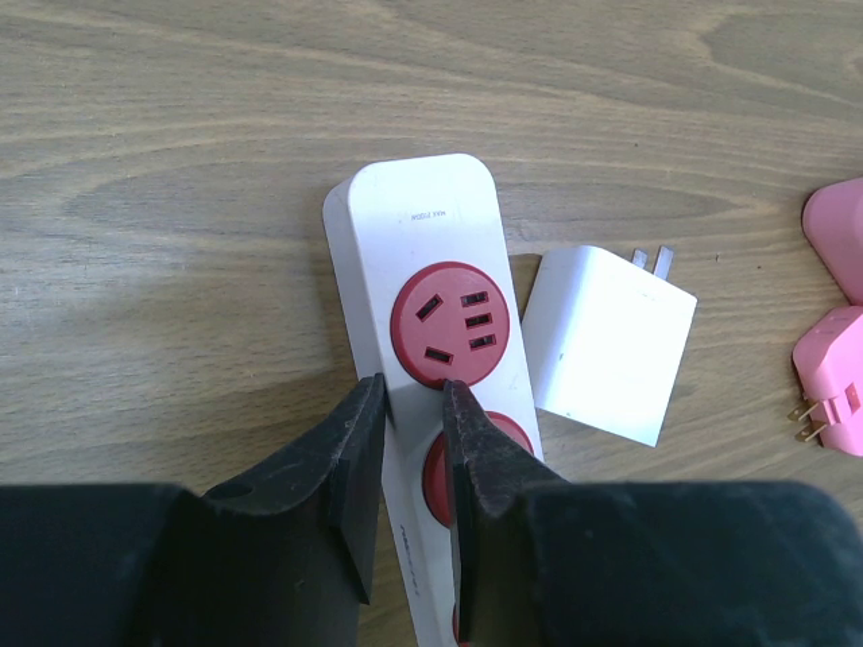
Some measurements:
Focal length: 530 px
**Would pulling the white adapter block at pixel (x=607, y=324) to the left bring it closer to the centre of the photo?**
Yes.

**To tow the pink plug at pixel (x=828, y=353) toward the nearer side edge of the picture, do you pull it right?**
Yes.

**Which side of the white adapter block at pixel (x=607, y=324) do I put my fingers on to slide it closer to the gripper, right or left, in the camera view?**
Right.

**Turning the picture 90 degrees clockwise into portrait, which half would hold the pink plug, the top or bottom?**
Bottom.

